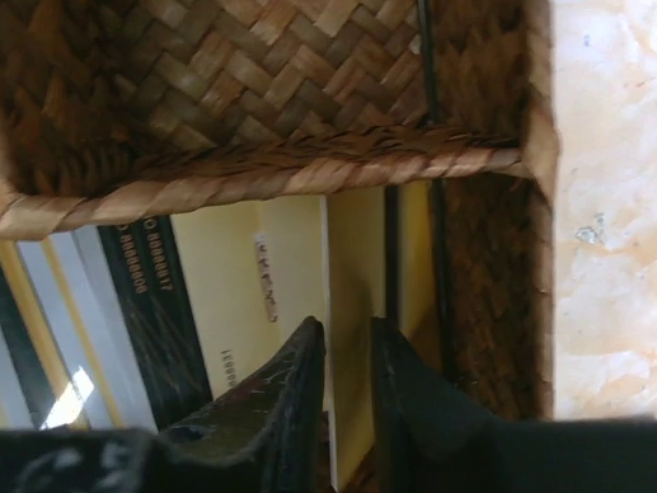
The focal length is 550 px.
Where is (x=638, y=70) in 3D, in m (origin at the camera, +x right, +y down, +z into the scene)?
(0.103, -0.059, 0.176)

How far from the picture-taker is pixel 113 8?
0.512 feet

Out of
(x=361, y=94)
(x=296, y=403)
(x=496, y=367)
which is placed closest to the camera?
(x=296, y=403)

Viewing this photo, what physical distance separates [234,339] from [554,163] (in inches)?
4.44

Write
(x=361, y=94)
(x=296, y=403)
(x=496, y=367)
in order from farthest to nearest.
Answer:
(x=361, y=94) → (x=496, y=367) → (x=296, y=403)

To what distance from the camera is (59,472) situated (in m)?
0.033

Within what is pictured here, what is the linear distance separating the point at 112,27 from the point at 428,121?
9.6cm

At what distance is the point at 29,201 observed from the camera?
93 millimetres

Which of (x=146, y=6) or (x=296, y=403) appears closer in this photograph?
(x=296, y=403)

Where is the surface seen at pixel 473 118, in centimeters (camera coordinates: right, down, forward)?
(3.7, -3.2, 13.8)

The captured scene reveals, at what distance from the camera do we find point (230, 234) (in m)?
0.167

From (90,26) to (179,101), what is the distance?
0.030 m

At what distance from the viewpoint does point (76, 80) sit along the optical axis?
0.129 meters

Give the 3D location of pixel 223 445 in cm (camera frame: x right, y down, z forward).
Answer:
(-1.3, 2.5, 7.0)

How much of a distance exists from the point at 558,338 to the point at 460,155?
0.427 ft

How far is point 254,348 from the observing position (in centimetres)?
17.7

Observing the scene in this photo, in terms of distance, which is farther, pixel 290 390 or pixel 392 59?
pixel 392 59

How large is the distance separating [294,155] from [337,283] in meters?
0.038

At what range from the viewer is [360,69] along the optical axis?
167 mm

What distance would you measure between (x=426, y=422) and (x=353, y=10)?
12.7cm

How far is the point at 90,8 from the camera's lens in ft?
0.475

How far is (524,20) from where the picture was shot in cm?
9.6

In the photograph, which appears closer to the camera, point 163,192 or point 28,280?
point 163,192
